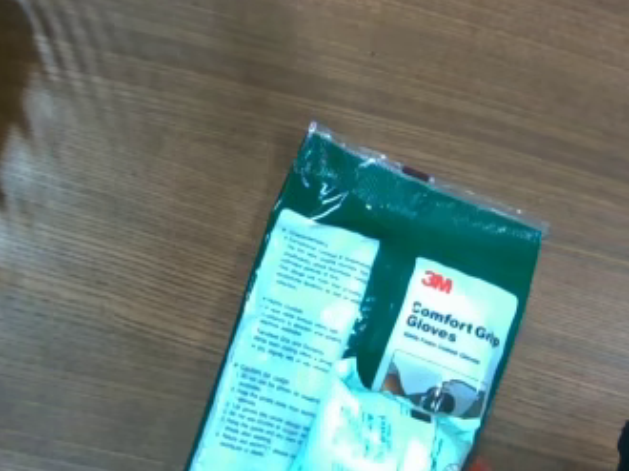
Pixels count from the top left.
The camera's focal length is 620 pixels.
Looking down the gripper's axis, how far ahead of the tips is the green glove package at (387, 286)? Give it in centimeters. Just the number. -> 18.7
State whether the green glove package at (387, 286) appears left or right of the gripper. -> right
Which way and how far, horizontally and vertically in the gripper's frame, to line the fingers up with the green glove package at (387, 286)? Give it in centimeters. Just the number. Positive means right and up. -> [4.3, -8.6]
